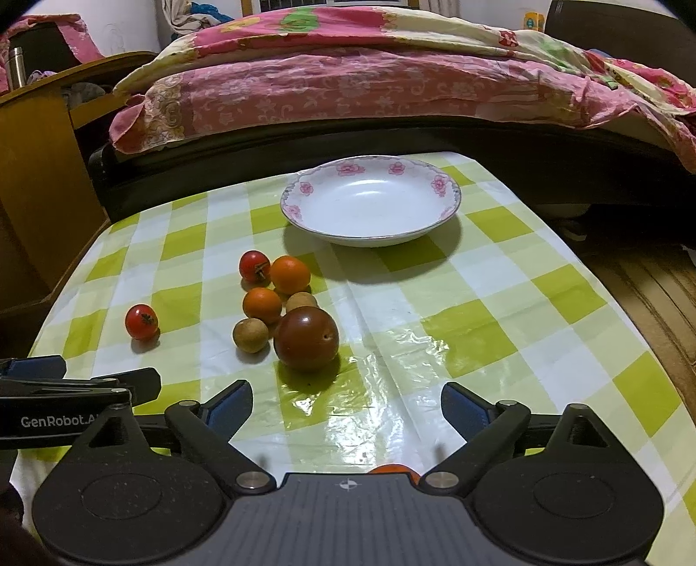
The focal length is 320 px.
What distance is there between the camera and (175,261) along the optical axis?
12.13 inches

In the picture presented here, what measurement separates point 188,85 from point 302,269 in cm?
35.1

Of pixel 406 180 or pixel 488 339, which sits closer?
pixel 488 339

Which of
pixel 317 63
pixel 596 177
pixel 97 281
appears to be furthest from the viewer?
pixel 596 177

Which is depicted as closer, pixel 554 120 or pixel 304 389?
pixel 304 389

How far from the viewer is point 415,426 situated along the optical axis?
0.18 m

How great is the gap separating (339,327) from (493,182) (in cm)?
29.5

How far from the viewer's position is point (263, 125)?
37.7cm

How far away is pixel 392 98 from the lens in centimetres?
37.9

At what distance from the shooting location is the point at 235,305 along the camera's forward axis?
10.19 inches

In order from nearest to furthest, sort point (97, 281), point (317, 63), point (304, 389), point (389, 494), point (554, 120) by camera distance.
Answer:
1. point (389, 494)
2. point (304, 389)
3. point (97, 281)
4. point (317, 63)
5. point (554, 120)

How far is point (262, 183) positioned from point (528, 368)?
372 mm

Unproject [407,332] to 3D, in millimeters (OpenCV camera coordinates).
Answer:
(40, 18, 228)

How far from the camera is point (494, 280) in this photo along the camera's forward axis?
10.03 inches

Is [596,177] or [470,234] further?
[596,177]

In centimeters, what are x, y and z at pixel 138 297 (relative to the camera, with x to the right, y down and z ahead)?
(-21.3, -1.0, 27.2)

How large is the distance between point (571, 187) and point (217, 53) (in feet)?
2.19

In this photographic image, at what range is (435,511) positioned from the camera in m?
0.05

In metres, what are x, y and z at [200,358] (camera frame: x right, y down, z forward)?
(-0.113, 0.039, 0.222)

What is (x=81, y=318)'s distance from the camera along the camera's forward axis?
252mm

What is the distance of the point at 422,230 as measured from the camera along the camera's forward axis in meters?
0.25

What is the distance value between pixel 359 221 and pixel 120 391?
0.870 ft

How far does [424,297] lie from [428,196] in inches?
5.69
